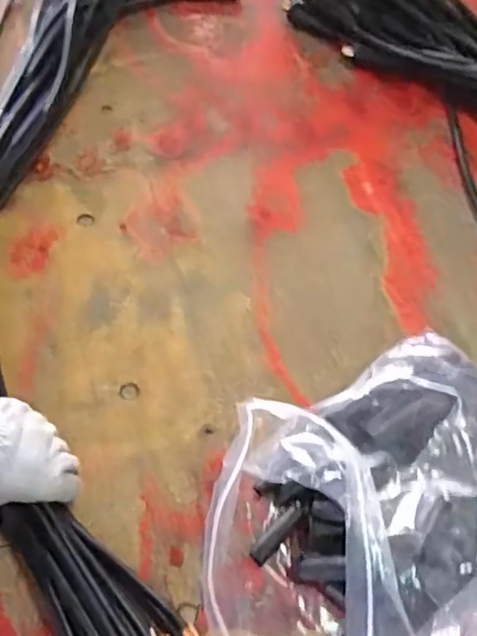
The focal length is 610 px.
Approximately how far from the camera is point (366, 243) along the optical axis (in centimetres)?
76.3

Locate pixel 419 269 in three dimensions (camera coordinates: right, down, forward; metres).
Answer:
(0.201, -0.048, 0.735)

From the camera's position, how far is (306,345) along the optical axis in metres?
0.658

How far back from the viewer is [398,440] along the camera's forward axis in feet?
1.739

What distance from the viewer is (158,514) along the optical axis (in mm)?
550

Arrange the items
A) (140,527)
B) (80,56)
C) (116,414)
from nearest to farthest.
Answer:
(140,527)
(116,414)
(80,56)

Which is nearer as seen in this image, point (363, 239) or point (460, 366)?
point (460, 366)

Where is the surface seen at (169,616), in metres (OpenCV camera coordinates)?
(-0.058, 0.252, 0.481)

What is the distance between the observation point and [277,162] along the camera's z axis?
0.836m

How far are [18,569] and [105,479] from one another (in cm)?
11.3

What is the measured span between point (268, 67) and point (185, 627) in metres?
0.757

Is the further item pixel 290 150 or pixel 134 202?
pixel 290 150

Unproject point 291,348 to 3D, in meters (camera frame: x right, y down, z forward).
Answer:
(0.052, 0.036, 0.652)

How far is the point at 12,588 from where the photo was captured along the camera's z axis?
19.75 inches

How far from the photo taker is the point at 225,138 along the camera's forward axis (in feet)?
2.810

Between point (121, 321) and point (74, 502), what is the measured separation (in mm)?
210

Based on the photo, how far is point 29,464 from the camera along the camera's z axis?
477 millimetres

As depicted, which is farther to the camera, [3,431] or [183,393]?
[183,393]

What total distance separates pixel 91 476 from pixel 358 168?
0.506 metres

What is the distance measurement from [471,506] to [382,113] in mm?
593

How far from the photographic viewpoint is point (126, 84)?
2.980 feet

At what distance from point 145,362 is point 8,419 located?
0.584ft

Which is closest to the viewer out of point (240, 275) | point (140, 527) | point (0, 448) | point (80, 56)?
point (0, 448)
